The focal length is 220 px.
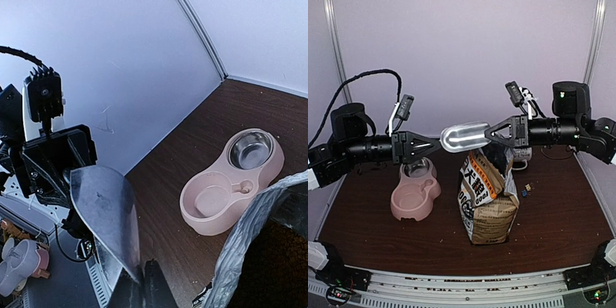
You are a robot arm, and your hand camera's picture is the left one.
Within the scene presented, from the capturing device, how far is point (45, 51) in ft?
1.82

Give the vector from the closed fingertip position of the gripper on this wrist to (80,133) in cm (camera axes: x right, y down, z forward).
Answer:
(-7.4, -7.7, 13.5)

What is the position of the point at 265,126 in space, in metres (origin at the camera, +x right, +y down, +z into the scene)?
(0.322, -0.077, 0.570)

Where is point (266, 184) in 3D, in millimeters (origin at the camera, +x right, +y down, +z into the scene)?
(259, 70, 453)

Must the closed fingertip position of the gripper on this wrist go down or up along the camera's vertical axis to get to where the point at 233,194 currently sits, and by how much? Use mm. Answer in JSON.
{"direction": "down", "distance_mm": 33}

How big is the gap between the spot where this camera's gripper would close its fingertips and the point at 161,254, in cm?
45.1

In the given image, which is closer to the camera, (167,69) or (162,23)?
(162,23)

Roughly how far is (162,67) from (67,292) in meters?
0.83

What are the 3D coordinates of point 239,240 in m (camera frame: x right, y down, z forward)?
(0.063, 0.063, 0.143)

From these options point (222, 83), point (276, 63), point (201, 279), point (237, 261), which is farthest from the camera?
point (222, 83)

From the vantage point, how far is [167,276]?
45.2cm

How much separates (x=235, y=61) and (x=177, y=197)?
55.3 cm

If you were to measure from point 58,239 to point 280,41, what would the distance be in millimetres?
1016

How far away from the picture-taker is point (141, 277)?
3.01 inches

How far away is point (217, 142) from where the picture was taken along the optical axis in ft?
2.11

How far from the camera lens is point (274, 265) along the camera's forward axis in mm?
245

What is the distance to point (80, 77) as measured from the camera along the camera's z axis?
640mm

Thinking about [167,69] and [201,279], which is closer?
[201,279]

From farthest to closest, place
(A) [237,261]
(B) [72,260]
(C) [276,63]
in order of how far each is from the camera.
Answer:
1. (B) [72,260]
2. (C) [276,63]
3. (A) [237,261]

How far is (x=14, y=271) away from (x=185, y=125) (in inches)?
32.60

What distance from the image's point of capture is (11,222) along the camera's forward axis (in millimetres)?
710

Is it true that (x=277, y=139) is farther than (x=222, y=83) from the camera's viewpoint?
No

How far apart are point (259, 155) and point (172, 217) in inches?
10.88

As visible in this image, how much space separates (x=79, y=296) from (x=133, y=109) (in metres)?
0.65

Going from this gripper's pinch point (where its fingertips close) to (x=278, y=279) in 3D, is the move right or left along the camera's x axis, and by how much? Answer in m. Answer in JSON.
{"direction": "right", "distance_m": 0.175}

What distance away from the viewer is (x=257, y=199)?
0.15 metres

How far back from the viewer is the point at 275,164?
0.45 metres
